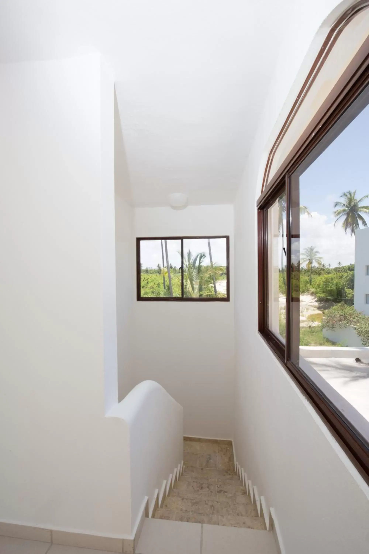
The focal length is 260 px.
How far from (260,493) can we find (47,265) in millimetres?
2096

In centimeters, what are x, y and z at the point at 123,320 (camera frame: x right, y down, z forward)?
(-85, 61, 369)

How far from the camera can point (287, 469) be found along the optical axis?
1282 millimetres

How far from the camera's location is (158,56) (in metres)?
1.33

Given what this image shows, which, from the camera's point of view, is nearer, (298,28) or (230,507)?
(298,28)

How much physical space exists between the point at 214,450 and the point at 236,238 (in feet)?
10.1

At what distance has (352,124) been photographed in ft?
2.60

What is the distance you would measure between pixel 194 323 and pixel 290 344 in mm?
2771

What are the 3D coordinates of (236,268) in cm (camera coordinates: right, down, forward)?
(68, -11, 346)

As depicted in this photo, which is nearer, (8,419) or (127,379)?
(8,419)

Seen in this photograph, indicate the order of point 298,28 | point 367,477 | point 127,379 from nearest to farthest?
point 367,477 → point 298,28 → point 127,379

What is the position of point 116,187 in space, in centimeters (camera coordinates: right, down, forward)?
(-83, -108, 321)

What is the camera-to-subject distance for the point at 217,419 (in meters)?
4.07

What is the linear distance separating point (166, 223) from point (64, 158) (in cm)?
277

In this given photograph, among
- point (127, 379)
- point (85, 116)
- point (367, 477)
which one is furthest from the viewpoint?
point (127, 379)

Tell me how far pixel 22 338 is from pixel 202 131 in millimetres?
1844

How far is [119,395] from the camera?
369 cm

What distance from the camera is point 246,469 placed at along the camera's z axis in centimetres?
261

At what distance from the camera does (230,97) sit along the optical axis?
1619 millimetres

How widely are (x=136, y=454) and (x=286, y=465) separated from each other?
777 millimetres

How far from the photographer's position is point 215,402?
4.07m

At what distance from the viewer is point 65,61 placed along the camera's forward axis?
135 cm
